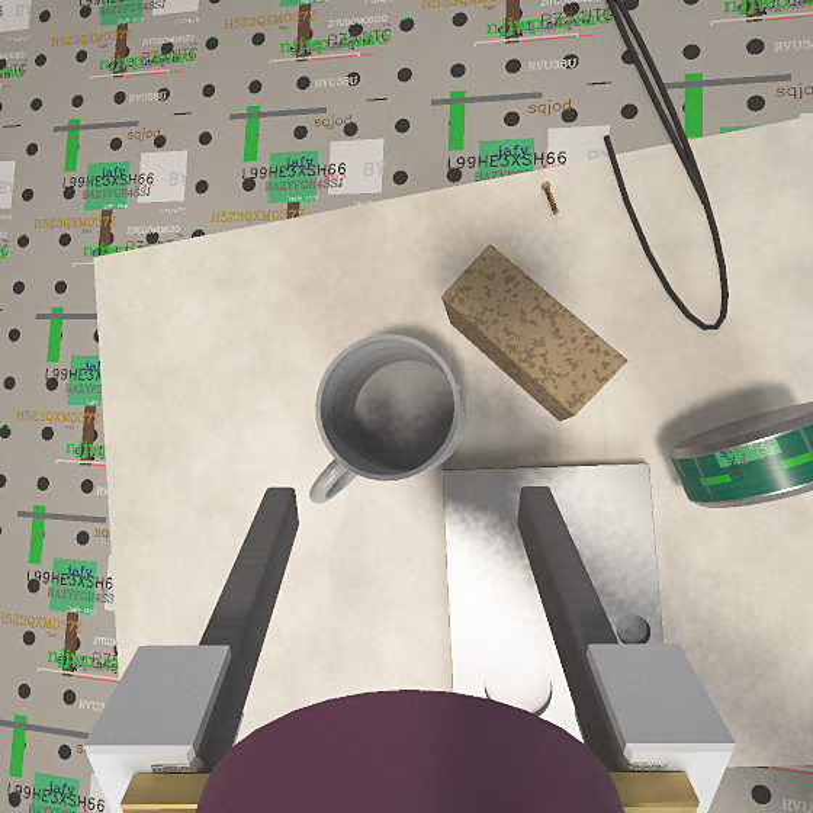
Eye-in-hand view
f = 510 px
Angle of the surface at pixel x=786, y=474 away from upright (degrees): 77°
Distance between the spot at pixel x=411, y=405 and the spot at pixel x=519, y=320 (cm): 10.5 centimetres
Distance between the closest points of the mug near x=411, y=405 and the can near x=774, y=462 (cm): 12.3 centimetres
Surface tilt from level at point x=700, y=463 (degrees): 62°
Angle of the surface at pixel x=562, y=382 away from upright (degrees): 90°
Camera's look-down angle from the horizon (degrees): 80°
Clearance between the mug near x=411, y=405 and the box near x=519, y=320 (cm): 2.6 centimetres
